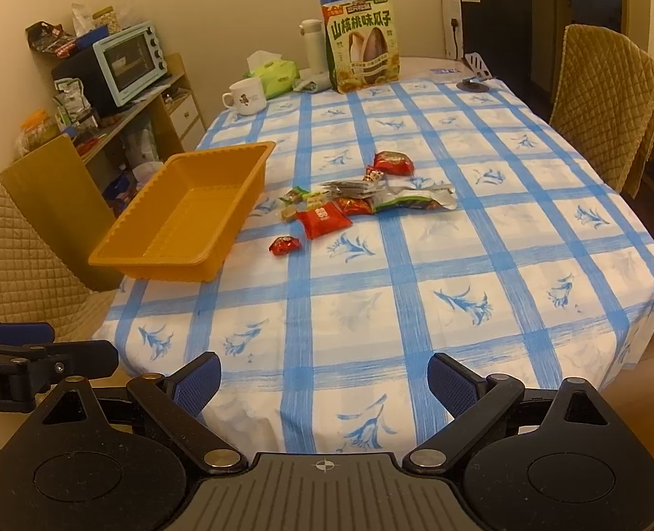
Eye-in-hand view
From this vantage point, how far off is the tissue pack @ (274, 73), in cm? Looks like 87.3cm.
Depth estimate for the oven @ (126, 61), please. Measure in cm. I'd say 111.1cm.
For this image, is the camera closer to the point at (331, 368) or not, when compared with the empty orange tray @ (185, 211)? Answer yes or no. yes
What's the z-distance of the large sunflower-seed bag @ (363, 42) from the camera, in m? Somewhere near 0.747m.
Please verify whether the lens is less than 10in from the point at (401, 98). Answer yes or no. no
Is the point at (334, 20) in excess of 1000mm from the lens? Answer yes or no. no
